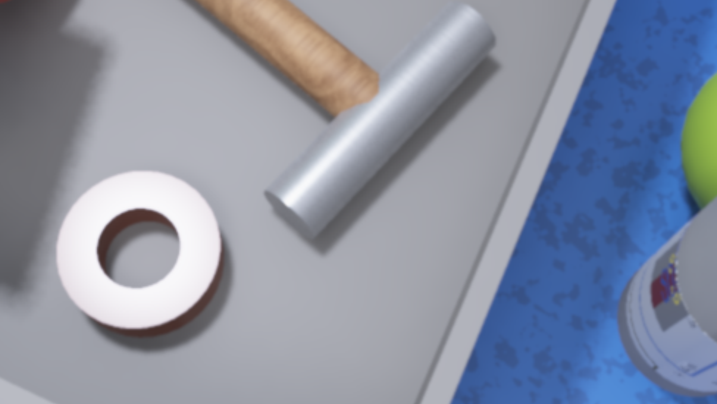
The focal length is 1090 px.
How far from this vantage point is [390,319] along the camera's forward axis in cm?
42.1

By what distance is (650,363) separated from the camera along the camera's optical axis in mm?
404

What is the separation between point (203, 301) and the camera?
16.21 inches

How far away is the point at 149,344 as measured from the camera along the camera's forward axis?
1.363ft

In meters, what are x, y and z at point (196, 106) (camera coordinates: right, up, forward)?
(-0.067, 0.039, 0.446)

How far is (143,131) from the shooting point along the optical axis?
1.450ft

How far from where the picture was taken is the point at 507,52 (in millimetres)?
457

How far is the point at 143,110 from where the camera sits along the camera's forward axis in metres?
0.445

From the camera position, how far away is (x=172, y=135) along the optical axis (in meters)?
0.442

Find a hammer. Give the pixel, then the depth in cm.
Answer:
(263,19), 43.1 cm
